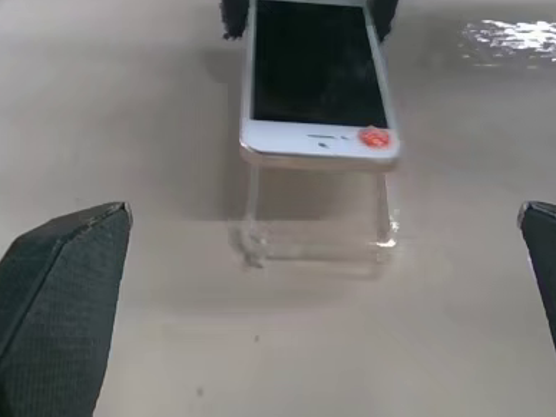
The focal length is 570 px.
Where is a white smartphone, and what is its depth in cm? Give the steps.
Pixel: (317, 101)
Opposite edges: (245, 70), (384, 81)
Size in the image = sqrt((384 - 245)**2 + (81 - 70)**2) = 139 px
Physical size ~ 5.4 cm
Distance from the camera = focal length * physical size / size in the image = 570 * 5.4 / 139 = 22.1 cm
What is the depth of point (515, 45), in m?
0.297
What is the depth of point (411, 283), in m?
0.199
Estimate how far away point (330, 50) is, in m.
0.231
